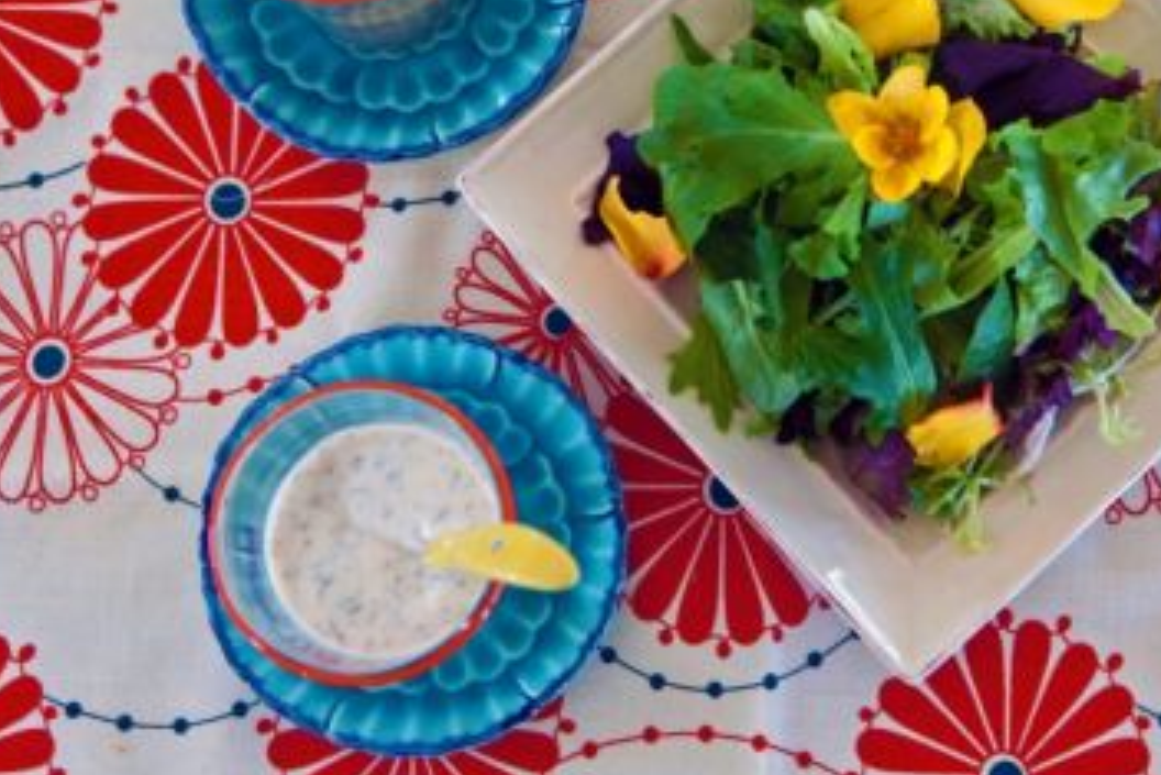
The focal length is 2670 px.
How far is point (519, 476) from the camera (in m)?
0.825
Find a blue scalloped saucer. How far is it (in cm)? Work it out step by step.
Location: (522, 618)
Edge pixels: (420, 753), (506, 351)
Apparent size = √((506 - 420)² + (753 - 351)²) = 411 px
Actual size ≈ 12.7 cm
Depth = focal length · actual size / apparent size = 2670 · 12.7 / 411 = 82.5 cm
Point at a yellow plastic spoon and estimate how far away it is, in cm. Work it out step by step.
Location: (506, 555)
Edge pixels: (427, 545), (578, 568)
Apparent size = √((578 - 427)² + (568 - 545)²) = 153 px
Actual size ≈ 4.5 cm
Depth = focal length · actual size / apparent size = 2670 · 4.5 / 153 = 78.5 cm
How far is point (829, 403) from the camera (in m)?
0.816
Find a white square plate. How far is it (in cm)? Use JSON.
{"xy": [1076, 466], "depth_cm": 82.3}
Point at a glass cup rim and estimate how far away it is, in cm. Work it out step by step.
Location: (232, 473)
Edge pixels: (314, 681), (394, 384)
Apparent size = √((394 - 314)² + (681 - 384)²) = 308 px
Actual size ≈ 9.1 cm
Depth = focal length · actual size / apparent size = 2670 · 9.1 / 308 = 78.9 cm
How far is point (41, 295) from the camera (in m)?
0.866
